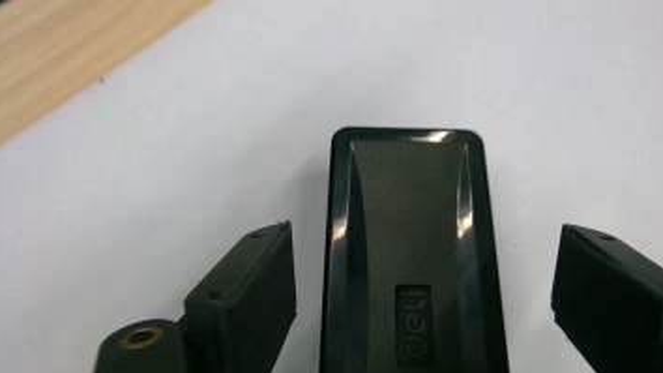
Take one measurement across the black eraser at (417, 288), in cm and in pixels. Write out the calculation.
Physical size ≈ 4.8 cm
Edges: (324, 288), (499, 288)
Apparent size = 499 - 324 = 175 px
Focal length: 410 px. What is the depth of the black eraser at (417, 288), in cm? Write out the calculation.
Distance from the camera = focal length * physical size / apparent size = 410 * 4.8 / 175 = 11.2 cm
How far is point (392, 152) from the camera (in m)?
0.13
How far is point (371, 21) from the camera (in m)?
0.19
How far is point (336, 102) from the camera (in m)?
0.17
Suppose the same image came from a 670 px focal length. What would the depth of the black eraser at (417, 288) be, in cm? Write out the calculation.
Distance from the camera = focal length * physical size / apparent size = 670 * 4.8 / 175 = 18.4 cm
